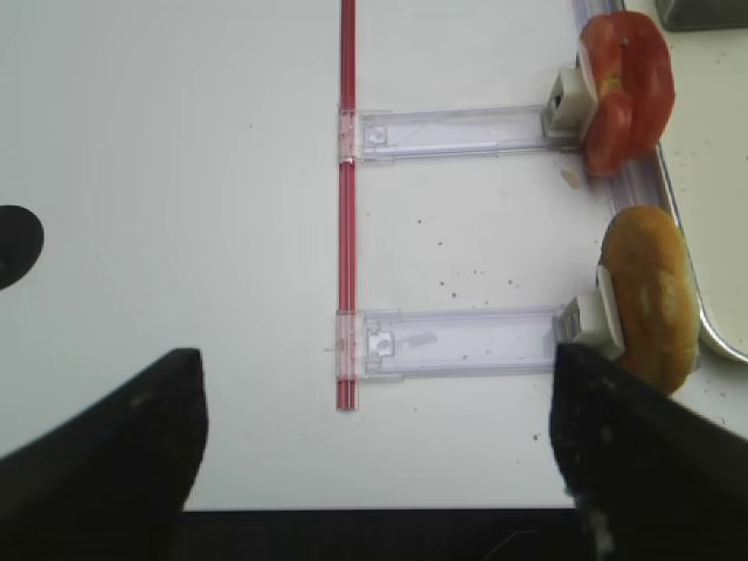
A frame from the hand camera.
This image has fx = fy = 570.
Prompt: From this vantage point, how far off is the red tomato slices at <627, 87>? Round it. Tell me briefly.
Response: Close to 31 cm.

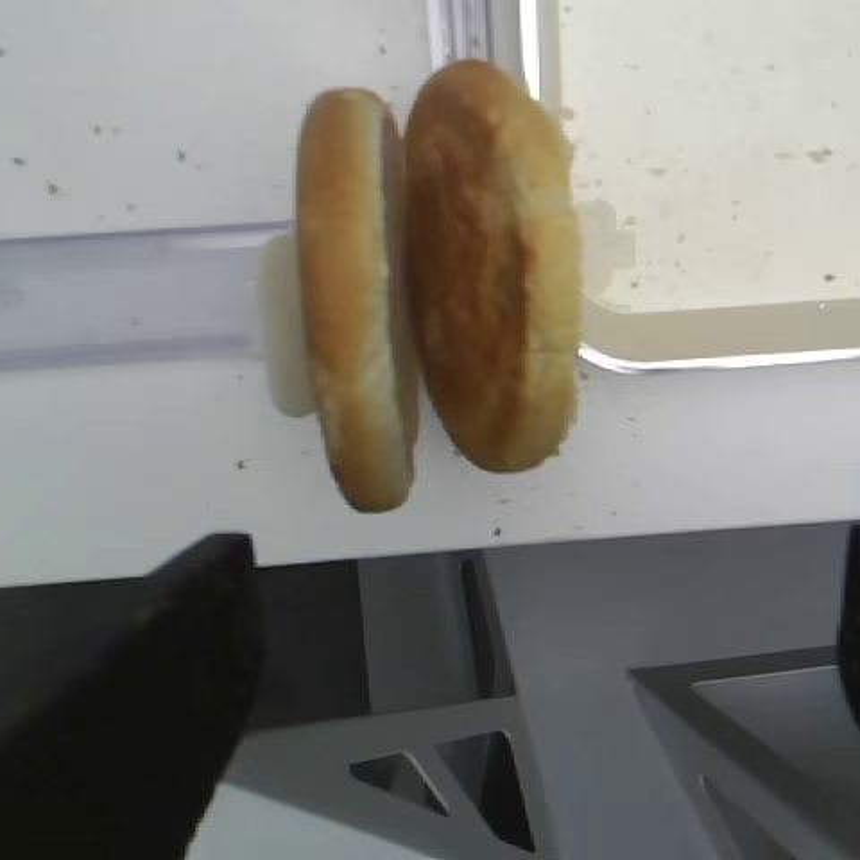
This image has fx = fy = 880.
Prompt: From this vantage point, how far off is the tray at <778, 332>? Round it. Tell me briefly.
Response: Close to 24 cm.

